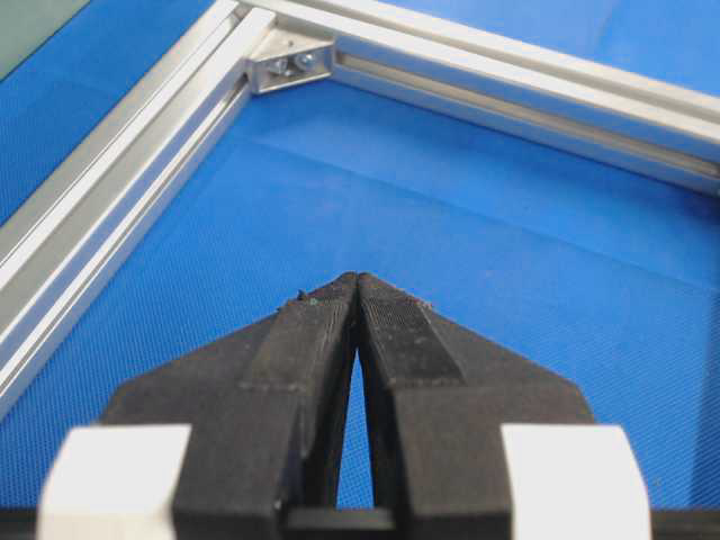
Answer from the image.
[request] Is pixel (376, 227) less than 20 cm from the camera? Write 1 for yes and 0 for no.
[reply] 0
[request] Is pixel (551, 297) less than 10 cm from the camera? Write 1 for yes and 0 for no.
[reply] 0
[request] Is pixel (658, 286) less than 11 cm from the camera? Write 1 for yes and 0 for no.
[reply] 0
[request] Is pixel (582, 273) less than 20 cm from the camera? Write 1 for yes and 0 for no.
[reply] 0
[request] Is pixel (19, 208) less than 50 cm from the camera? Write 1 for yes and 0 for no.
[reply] 1
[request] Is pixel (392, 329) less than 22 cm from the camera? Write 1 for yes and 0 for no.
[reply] 1
